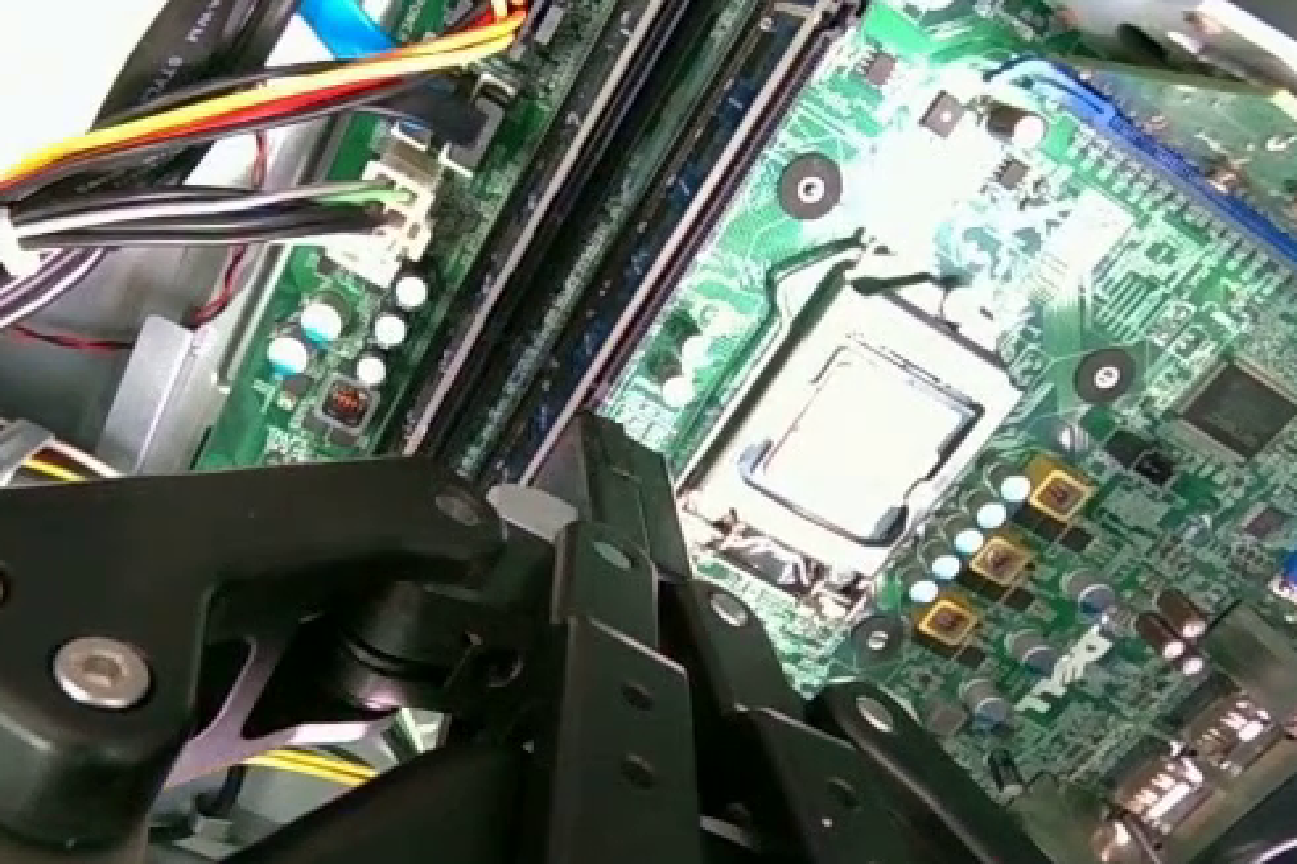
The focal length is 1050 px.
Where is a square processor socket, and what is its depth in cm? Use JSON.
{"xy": [865, 416], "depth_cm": 21.2}
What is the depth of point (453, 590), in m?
0.110
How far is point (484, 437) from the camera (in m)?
0.215
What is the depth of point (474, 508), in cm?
11.7
